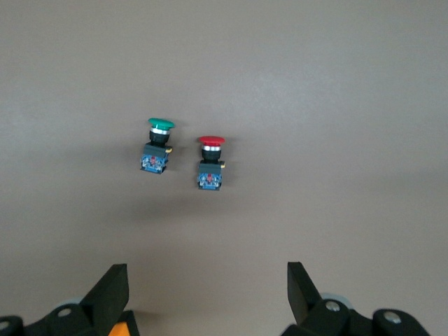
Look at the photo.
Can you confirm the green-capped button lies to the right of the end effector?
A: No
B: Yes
A
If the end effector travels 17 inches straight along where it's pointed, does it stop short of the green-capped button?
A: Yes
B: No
B
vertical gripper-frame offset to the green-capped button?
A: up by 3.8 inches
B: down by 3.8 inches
A
